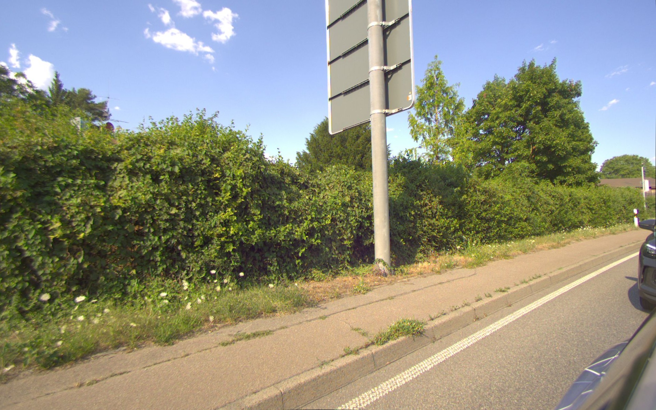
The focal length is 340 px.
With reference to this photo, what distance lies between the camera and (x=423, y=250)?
26.3 ft

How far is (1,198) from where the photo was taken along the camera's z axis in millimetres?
3680

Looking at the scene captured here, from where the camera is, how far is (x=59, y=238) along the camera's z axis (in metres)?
3.83

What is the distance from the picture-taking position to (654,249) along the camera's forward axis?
4.66 metres

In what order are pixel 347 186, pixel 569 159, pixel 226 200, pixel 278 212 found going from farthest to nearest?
pixel 569 159 > pixel 347 186 > pixel 278 212 > pixel 226 200

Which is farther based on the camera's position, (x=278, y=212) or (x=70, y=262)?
(x=278, y=212)

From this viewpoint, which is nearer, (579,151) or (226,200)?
(226,200)

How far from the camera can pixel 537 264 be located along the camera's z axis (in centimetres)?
732

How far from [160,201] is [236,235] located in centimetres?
113

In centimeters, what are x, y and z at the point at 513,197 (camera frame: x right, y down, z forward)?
(672, -11, 1200)

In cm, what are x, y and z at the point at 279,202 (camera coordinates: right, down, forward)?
(-72, 2, 553)

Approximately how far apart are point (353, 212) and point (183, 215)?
323 cm

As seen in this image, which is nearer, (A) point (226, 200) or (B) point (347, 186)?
(A) point (226, 200)

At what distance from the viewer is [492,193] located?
10.0m

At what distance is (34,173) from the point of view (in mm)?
3856

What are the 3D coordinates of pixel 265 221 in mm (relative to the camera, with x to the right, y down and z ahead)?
(-937, 310, 5442)

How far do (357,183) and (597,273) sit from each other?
5.39 m

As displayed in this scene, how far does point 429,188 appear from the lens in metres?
8.53

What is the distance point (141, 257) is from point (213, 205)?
1136mm

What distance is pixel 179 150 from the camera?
4.88 metres

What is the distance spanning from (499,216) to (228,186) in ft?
27.4

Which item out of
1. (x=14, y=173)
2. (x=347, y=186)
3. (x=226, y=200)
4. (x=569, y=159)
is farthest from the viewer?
(x=569, y=159)

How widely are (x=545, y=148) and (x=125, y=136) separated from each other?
84.8ft
